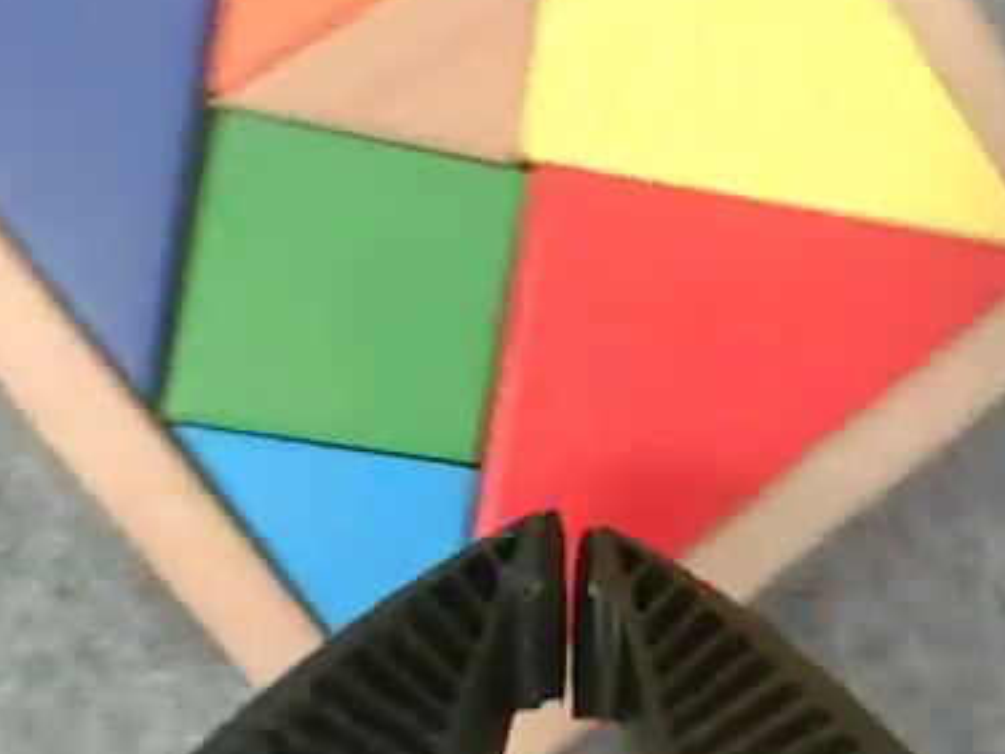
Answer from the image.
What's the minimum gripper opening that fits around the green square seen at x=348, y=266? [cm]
3.6cm
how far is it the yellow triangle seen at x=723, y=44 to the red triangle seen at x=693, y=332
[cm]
3.6cm
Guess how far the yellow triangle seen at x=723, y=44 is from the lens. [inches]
6.0in
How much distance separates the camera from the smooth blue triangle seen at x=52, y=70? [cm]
13.8cm
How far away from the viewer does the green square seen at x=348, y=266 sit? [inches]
5.6in
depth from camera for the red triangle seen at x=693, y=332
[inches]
5.9in
